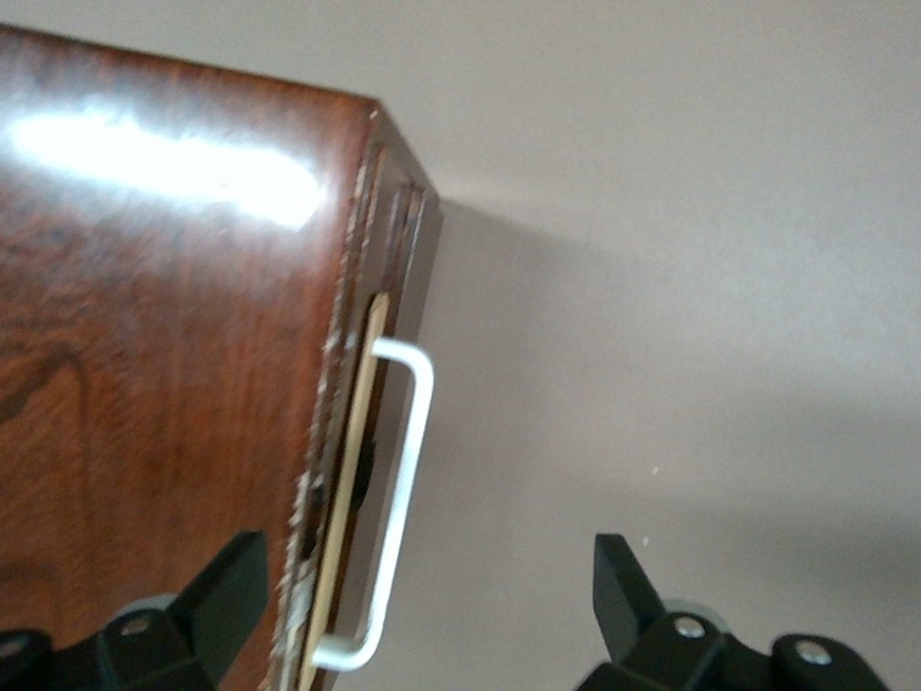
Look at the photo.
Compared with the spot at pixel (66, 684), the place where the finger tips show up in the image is higher.
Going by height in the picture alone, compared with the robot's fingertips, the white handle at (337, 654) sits lower.
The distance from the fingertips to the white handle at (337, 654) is 0.15m.
